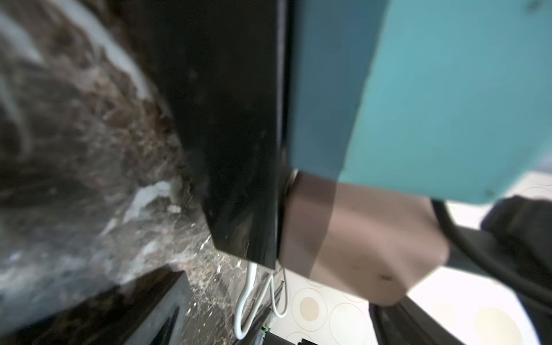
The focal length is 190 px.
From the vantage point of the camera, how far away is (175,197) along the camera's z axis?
70 mm

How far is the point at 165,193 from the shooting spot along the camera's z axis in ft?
0.213

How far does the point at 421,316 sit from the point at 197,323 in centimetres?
10.6

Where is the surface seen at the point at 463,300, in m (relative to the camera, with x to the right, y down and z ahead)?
(0.515, 0.325, 0.523)

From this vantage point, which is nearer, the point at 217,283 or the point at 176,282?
the point at 176,282

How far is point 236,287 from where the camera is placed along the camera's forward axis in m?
0.155

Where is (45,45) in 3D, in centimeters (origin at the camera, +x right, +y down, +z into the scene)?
(-3.9, -2.0, 3.3)

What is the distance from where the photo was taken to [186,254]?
83mm

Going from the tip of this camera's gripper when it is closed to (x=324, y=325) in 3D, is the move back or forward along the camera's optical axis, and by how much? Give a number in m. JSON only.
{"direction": "forward", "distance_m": 0.466}

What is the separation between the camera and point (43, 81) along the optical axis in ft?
0.112

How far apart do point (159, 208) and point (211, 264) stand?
0.056 metres

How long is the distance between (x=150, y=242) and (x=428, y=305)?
73.6 cm

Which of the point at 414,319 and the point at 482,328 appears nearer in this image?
the point at 414,319

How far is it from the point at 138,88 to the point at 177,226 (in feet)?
0.153

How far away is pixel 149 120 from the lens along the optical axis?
0.054m

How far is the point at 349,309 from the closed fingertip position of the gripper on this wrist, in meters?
0.608

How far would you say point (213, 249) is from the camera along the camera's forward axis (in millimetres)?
104

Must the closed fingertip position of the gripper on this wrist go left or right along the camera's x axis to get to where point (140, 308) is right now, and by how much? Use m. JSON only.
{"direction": "left", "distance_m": 0.044}

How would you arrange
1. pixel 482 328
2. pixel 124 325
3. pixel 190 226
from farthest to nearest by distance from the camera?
pixel 482 328 → pixel 190 226 → pixel 124 325

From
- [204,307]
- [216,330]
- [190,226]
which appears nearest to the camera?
[190,226]

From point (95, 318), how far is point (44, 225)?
3.1cm

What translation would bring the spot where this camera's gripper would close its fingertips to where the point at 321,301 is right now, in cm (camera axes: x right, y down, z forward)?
(14.3, 31.1, 48.3)

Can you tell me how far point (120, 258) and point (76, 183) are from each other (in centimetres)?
2.4

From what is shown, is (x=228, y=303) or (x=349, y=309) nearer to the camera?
(x=228, y=303)

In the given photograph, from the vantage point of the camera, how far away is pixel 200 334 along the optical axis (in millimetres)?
114

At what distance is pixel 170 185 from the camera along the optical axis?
2.61 inches

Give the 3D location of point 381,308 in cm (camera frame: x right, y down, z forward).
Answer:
(4.5, 5.4, 8.1)
